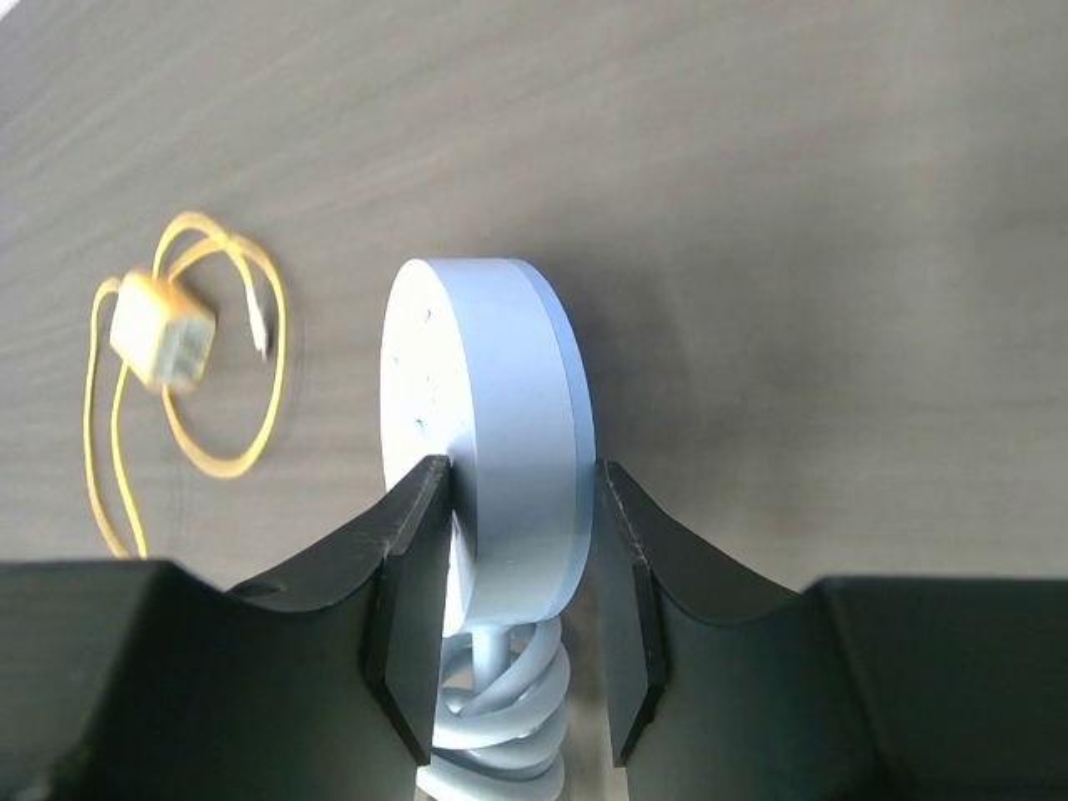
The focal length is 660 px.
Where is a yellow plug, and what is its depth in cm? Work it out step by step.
Pixel: (161, 326)
Edge pixels: (143, 382), (177, 282)
Size in pixels = sqrt((177 - 143)**2 + (382 - 282)**2) = 106 px
Real size ~ 5.1 cm
Distance = focal length * real size / size in pixels = 660 * 5.1 / 106 = 31.8 cm
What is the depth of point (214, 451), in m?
0.32
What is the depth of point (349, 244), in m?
0.26
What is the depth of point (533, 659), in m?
0.17
